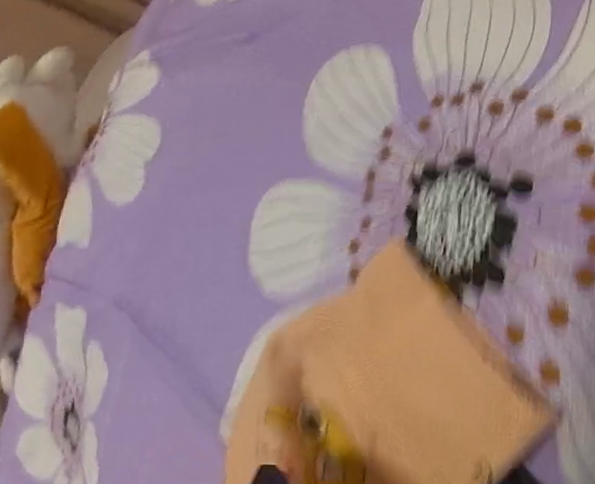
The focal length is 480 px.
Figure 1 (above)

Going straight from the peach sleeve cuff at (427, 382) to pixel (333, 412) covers 3 cm.
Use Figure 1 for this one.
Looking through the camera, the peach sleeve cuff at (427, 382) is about 12 cm away.
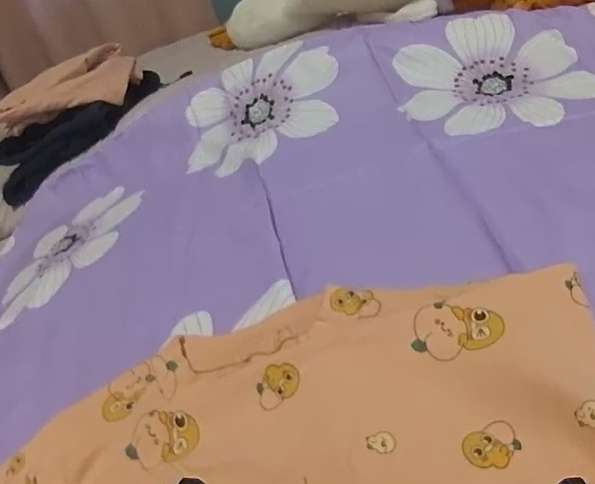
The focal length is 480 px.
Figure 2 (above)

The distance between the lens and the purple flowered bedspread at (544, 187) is 33 cm.
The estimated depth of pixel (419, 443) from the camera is 20 cm.
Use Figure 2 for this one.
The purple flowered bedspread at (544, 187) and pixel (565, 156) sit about 6 cm from each other.
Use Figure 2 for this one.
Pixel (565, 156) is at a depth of 35 cm.
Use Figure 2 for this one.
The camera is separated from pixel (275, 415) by 24 cm.
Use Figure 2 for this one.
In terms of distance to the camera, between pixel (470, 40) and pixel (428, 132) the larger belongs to pixel (470, 40).
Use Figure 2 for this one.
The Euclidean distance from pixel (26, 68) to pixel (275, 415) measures 169 cm.
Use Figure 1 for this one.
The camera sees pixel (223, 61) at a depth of 40 cm.
